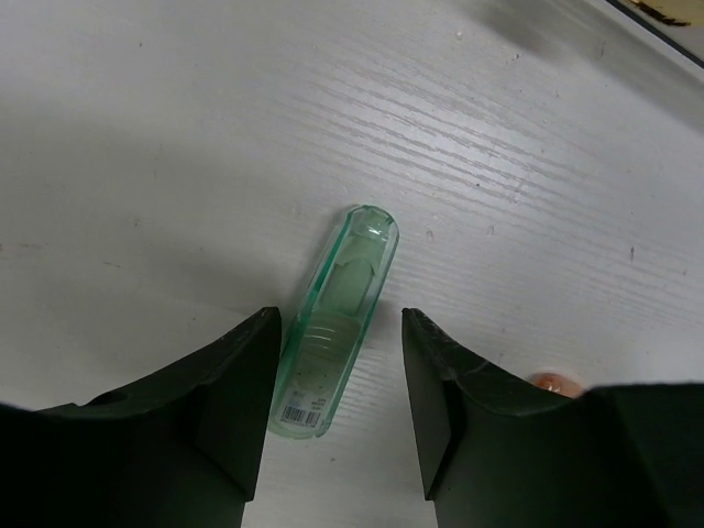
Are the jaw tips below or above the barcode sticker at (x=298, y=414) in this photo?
Above.
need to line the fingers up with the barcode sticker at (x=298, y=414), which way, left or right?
Left.
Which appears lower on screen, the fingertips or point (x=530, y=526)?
Point (x=530, y=526).
